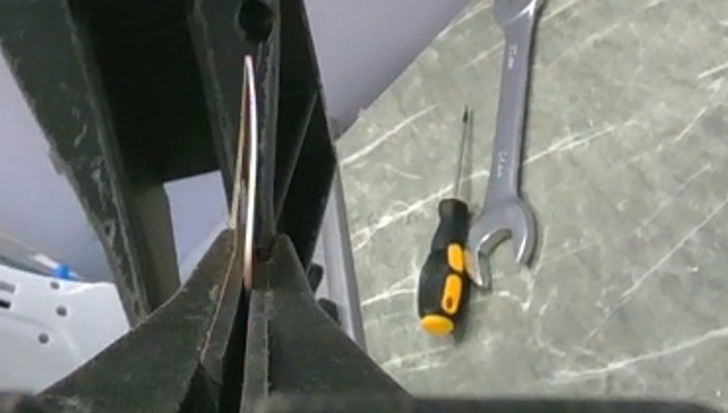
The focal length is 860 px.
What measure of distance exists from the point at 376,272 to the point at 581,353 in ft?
0.604

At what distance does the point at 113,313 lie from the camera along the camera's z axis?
1.440 feet

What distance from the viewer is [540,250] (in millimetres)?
459

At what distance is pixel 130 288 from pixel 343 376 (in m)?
0.106

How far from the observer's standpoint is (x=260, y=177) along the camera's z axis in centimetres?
17.7

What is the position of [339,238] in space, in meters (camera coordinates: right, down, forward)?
(-0.019, 0.023, 0.621)

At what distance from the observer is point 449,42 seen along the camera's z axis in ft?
2.024

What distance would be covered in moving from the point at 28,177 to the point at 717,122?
557mm

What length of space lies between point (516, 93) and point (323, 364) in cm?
45.6

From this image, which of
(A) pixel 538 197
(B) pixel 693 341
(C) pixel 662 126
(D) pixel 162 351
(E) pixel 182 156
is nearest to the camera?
(D) pixel 162 351

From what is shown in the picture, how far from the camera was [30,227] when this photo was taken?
30.08 inches

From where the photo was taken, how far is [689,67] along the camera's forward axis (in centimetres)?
43.2

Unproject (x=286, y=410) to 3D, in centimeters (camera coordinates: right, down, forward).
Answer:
(-0.3, 0.8, 3.3)

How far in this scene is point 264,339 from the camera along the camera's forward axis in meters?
0.095

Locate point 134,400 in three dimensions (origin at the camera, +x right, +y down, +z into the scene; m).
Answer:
(-0.021, 0.017, 0.077)

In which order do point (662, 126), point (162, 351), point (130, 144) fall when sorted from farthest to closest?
1. point (662, 126)
2. point (130, 144)
3. point (162, 351)

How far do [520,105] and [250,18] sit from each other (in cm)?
35.6

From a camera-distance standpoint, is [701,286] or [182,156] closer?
[182,156]

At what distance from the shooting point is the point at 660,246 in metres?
0.402

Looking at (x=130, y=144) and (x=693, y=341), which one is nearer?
(x=130, y=144)

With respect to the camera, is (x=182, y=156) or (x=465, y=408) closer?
(x=465, y=408)

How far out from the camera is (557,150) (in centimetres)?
48.2

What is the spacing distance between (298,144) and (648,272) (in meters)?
0.244
